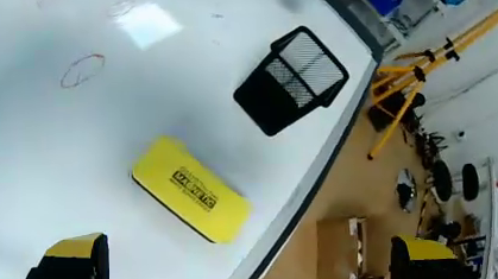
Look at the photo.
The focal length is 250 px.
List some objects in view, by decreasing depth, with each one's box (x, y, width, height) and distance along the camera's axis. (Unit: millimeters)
black mesh pen holder: [234, 26, 115, 111]; 271 mm
yellow whiteboard eraser: [132, 137, 119, 105]; 208 mm

